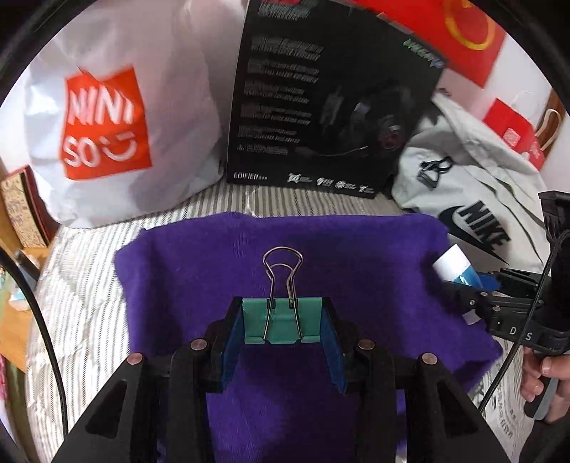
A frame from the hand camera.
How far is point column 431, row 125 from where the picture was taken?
about 0.191 meters

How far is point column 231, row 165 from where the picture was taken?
about 0.231 meters

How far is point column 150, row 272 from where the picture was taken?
about 0.140 meters

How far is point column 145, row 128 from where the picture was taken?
about 0.107 meters

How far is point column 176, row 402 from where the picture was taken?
about 0.047 meters

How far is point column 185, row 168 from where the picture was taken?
about 0.184 meters

